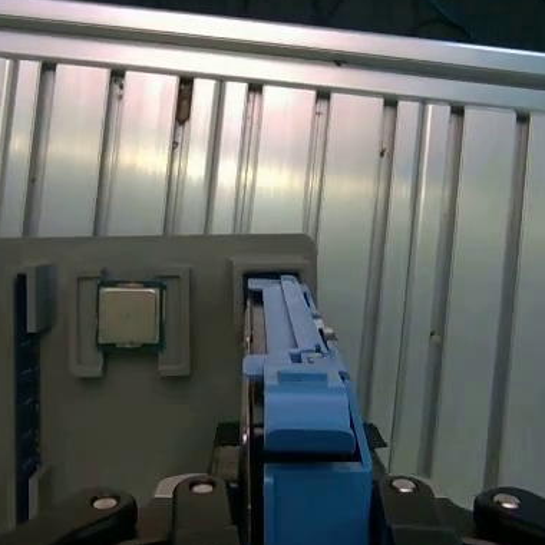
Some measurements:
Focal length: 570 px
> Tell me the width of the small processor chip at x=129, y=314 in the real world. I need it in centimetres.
Best guess: 3.3 centimetres.
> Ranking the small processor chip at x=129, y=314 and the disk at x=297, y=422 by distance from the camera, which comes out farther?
It would be the small processor chip.
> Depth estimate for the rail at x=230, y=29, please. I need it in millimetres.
329 millimetres or so.
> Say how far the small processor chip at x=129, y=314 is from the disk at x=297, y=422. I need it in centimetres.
Around 19.8 centimetres.
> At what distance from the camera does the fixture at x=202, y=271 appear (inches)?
It's roughly 12.5 inches from the lens.
